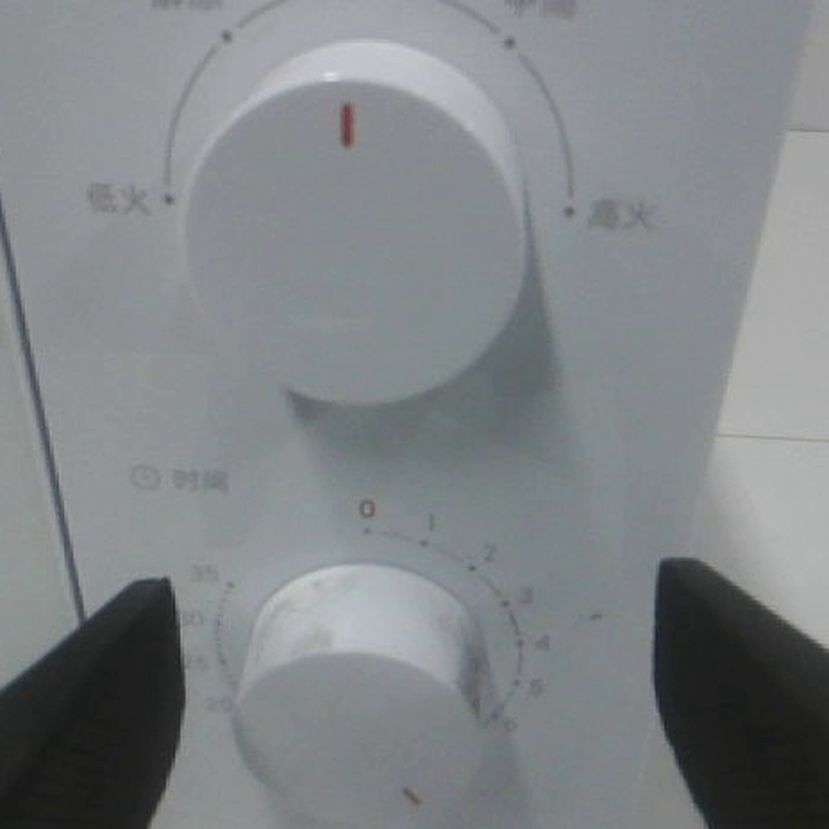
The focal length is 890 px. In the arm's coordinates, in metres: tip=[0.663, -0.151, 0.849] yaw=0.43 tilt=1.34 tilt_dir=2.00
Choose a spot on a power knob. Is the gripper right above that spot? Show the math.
Power knob: at (354, 222)
Where the gripper would land: (406, 627)
Offset right in the image ≈ -0.007 m
Offset up in the image ≈ 0.004 m
Image right, in the arm's axes = (cos(yaw), sin(yaw)) = (cos(0.43), sin(0.43)) = (0.909, 0.417)
Image up, in the arm's axes = (-sin(yaw), cos(yaw)) = (-0.417, 0.909)
Move = offset right × image right + offset up × image up = -0.007 × (0.909, 0.417) + 0.004 × (-0.417, 0.909) = (-0.008, 0.001) m
Target = tip + move = (0.663, -0.151) + (-0.008, 0.001) = (0.655, -0.150) m
Length of the move = √((-0.008)² + 0.001²) = 0.008 m
Lined up (within 0.02 m)? 0.008 < 0.02, so yes
